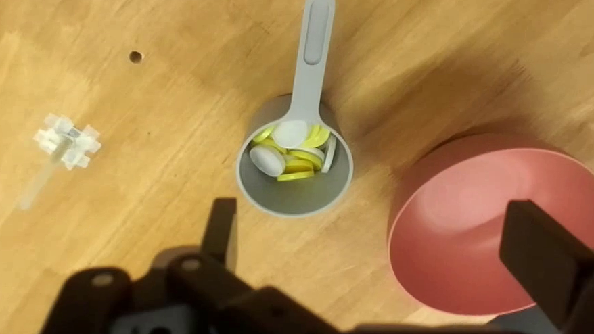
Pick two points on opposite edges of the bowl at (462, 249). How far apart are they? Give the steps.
Real size ≈ 16.5 cm
Edges: (406, 291), (567, 155)
Size in pixels = √((567 - 406)² + (291 - 155)²) = 211 px
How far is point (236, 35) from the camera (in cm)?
37.0
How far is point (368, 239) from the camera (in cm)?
47.2
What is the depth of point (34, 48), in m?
0.375
